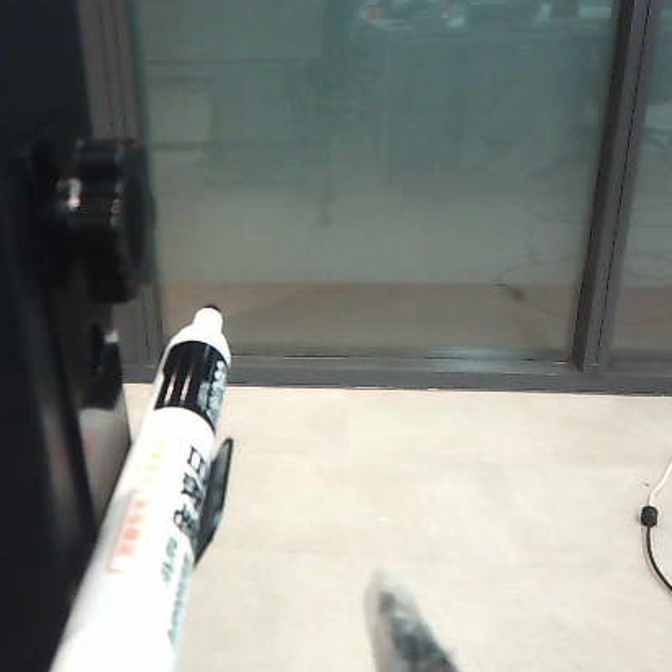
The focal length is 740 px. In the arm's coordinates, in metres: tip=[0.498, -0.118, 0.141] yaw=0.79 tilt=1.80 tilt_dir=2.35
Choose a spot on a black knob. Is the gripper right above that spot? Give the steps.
Black knob: pixel (104, 200)
Spot straight below the gripper: (157, 607)
Gap right in the image ≈ -0.004 m
Gap up in the image ≈ 0.009 m
Image right, in the arm's axes = (cos(yaw), sin(yaw)) = (cos(0.79), sin(0.79)) = (0.704, 0.710)
Image up, in the arm's axes = (-sin(yaw), cos(yaw)) = (-0.710, 0.704)
Move = gap right × image right + gap up × image up = -0.004 × (0.704, 0.710) + 0.009 × (-0.710, 0.704) = (-0.009, 0.003) m
Goal = tip + move = (0.498, -0.118) + (-0.009, 0.003) = (0.489, -0.115) m
Length of the move = √((-0.009)² + 0.003²) = 0.009 m
Lined up (within 0.02 m)? 0.009 < 0.02, so yes
